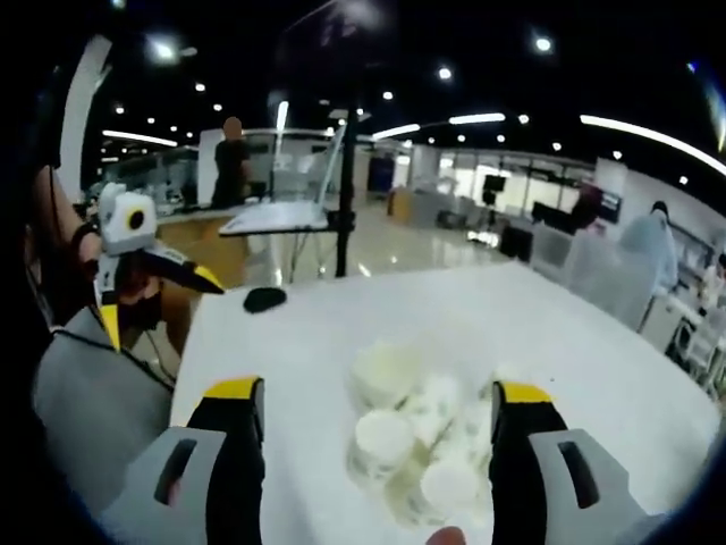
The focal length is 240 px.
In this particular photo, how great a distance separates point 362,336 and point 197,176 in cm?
607.7

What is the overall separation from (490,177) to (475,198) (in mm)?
920

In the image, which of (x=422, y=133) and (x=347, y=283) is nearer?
(x=347, y=283)

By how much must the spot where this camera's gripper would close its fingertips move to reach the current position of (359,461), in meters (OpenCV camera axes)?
(-0.026, 0.107, 0.038)

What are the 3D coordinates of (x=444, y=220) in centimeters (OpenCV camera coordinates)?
(151.6, -123.0, 508.4)

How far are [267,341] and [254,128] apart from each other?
5832mm

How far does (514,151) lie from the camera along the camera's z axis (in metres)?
4.157

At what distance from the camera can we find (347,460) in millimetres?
208

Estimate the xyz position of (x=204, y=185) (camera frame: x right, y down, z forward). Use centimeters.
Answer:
(-398.9, -212.6, 430.5)

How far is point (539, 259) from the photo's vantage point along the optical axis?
5.856ft

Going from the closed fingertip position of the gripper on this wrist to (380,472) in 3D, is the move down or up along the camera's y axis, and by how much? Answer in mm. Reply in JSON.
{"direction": "down", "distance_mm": 117}

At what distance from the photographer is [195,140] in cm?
379.7

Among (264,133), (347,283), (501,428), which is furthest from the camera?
(264,133)

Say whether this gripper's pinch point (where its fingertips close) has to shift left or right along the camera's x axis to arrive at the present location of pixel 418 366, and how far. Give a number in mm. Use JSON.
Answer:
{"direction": "right", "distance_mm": 37}

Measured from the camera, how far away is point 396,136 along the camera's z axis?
5.030 meters

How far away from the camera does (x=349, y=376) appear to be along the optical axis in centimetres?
33.3

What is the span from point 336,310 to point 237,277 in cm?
158.1

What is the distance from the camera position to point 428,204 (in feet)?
16.392

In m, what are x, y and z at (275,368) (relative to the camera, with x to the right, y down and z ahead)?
(-0.151, 0.138, 0.323)

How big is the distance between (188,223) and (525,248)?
14.949 ft

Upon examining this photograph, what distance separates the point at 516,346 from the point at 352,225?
55.8 cm

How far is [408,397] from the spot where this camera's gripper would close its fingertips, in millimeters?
147

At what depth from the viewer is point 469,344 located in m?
0.428

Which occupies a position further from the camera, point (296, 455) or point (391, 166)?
point (391, 166)

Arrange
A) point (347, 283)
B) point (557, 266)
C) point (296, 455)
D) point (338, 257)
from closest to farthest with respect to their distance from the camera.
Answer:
1. point (296, 455)
2. point (347, 283)
3. point (338, 257)
4. point (557, 266)

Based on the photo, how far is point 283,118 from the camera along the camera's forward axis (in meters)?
4.344

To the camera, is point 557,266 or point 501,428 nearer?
point 501,428
